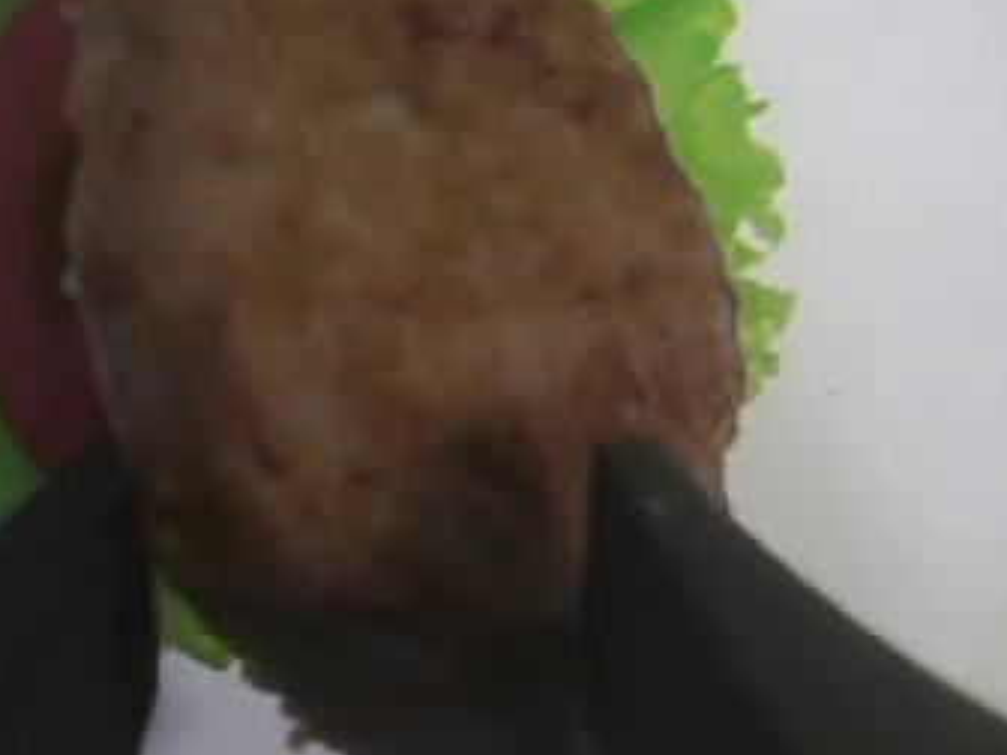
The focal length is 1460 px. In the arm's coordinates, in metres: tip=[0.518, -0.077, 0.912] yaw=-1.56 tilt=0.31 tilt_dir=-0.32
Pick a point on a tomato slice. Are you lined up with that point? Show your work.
Tomato slice: at (10, 229)
Going straight down, the gripper lands at: (374, 554)
Error right in the picture ≈ -0.036 m
Error up in the picture ≈ 0.024 m
Picture right, in the arm's axes = (cos(yaw), sin(yaw)) = (cos(-1.56), sin(-1.56)) = (0.011, -1.000)
Picture up, in the arm's axes = (-sin(yaw), cos(yaw)) = (1.000, 0.011)
Move = error right × picture right + error up × picture up = -0.036 × (0.011, -1.000) + 0.024 × (1.000, 0.011) = (0.024, 0.036) m
Target = tip + move = (0.518, -0.077) + (0.024, 0.036) = (0.542, -0.041) m
Distance to move = √(0.024² + 0.036²) = 0.043 m
Lined up (within 0.02 m)? 0.043 ≥ 0.02, so no
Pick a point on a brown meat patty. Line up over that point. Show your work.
Brown meat patty: at (388, 286)
Going straight down, the gripper lands at: (374, 554)
Error right in the picture ≈ 0.000 m
Error up in the picture ≈ 0.023 m
Picture right, in the arm's axes = (cos(yaw), sin(yaw)) = (cos(-1.56), sin(-1.56)) = (0.011, -1.000)
Picture up, in the arm's axes = (-sin(yaw), cos(yaw)) = (1.000, 0.011)
Move = error right × picture right + error up × picture up = 0.000 × (0.011, -1.000) + 0.023 × (1.000, 0.011) = (0.023, 0.000) m
Target = tip + move = (0.518, -0.077) + (0.023, 0.000) = (0.541, -0.077) m
Distance to move = √(0.023² + 0.000²) = 0.023 m
Lined up before the move (within 0.02 m)? 0.023 ≥ 0.02, so no
